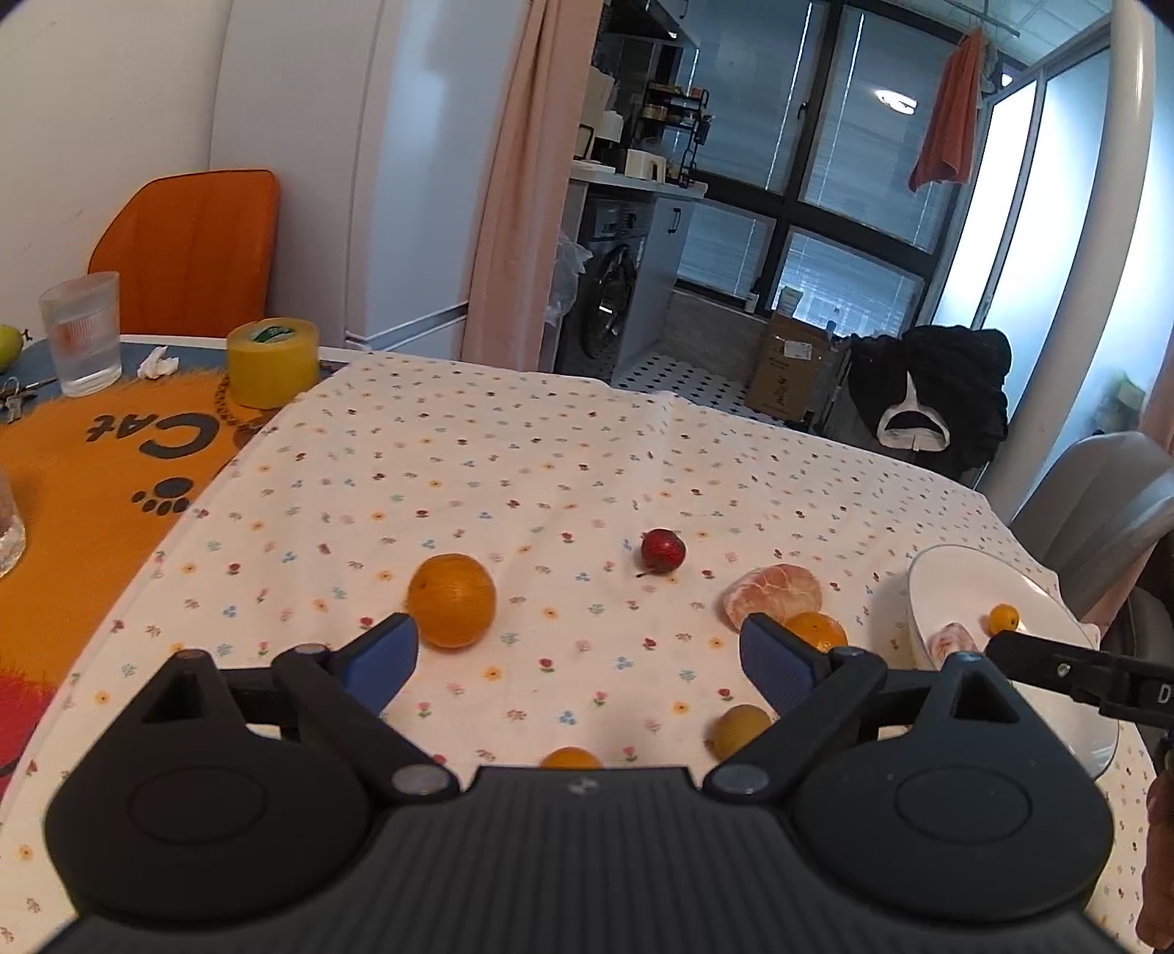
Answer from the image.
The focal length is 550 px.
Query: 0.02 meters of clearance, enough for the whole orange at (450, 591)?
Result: nope
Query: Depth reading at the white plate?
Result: approx. 0.317 meters
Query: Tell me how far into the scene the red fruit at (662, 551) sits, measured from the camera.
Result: approx. 0.299 meters
